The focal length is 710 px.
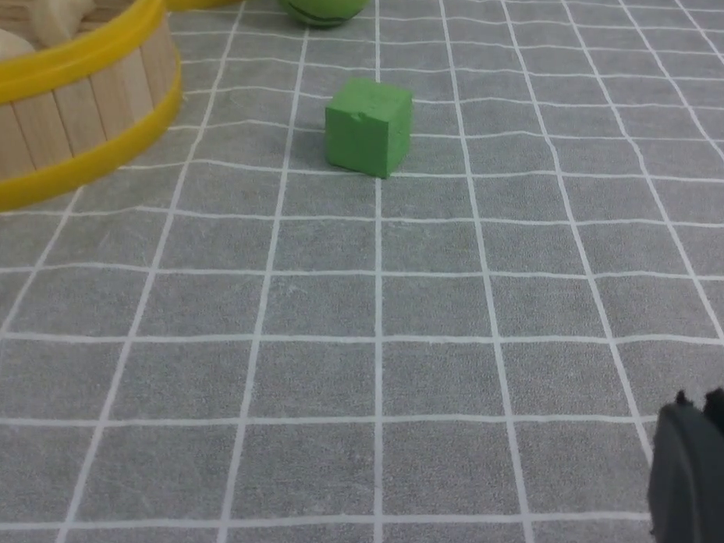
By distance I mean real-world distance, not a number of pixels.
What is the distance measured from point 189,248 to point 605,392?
0.189 meters

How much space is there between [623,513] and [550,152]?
220 mm

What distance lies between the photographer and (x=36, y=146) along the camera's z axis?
338 millimetres

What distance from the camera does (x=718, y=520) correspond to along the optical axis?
7.9 centimetres

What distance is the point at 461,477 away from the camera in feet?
0.776

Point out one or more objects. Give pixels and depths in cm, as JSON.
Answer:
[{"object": "green cube", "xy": [368, 125], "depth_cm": 35.2}]

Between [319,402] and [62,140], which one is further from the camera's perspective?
[62,140]

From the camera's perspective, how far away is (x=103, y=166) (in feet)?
1.201

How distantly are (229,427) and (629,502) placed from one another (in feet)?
0.457

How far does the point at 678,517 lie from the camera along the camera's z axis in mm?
83

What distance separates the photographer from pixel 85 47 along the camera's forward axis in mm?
333

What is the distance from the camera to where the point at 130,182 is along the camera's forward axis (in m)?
0.363

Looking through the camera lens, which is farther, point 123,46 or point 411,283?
point 123,46

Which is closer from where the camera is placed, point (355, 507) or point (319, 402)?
point (355, 507)

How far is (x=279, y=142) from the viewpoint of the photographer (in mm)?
391

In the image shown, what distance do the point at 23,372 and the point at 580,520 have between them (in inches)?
8.09

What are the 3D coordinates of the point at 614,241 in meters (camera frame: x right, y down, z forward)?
(0.121, -0.014, 0.331)

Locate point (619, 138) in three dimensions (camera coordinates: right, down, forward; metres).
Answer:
(0.148, -0.077, 0.401)
